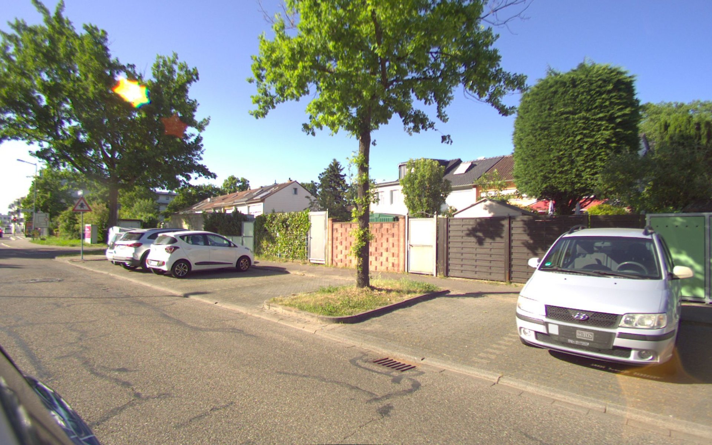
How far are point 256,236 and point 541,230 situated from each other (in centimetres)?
1306

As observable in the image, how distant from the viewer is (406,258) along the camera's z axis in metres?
12.4

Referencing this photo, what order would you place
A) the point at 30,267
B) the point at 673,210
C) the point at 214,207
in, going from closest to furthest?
the point at 673,210 → the point at 30,267 → the point at 214,207

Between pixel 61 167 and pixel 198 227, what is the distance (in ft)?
24.6

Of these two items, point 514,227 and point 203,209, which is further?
point 203,209

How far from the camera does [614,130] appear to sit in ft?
46.8

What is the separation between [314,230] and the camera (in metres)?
15.6

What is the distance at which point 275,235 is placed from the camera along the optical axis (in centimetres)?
1731

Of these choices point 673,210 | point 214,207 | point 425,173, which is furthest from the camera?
point 214,207

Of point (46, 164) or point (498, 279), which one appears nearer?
point (498, 279)

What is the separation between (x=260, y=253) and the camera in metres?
18.2

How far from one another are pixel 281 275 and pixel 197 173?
1014 cm

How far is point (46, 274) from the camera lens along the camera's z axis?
1509cm

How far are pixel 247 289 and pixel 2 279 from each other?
8617 mm

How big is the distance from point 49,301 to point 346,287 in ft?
24.7

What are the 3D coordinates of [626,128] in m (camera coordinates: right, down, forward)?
(10.68, -3.47, 14.33)

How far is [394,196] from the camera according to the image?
113ft

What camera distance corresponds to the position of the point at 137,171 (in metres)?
19.0

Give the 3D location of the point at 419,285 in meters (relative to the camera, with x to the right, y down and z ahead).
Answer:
(2.16, 1.94, 11.53)

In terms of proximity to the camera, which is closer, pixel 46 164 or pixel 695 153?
pixel 695 153

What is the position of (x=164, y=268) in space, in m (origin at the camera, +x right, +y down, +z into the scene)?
(-5.88, 1.46, 11.70)

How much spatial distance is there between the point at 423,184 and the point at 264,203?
35.5 meters

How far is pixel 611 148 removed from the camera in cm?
1422
